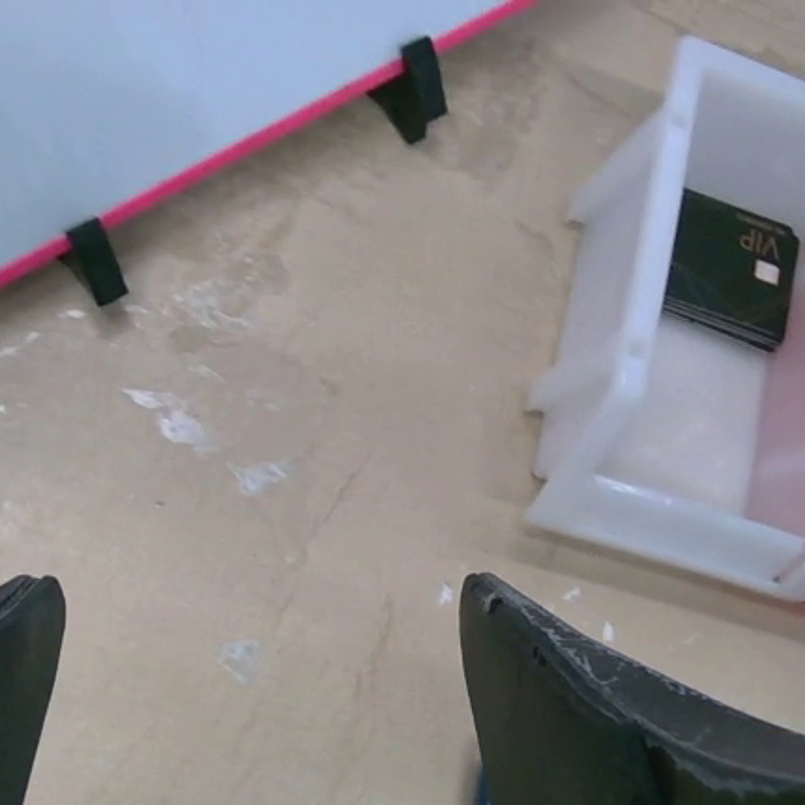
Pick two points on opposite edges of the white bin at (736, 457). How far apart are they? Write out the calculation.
Physical size ≈ 18.6 cm
Edge pixels: (701, 573), (804, 82)
Apparent size = sqrt((804 - 701)^2 + (573 - 82)^2) = 502 px
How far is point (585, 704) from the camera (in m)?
0.086
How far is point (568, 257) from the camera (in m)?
0.355
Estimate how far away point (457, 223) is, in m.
0.349
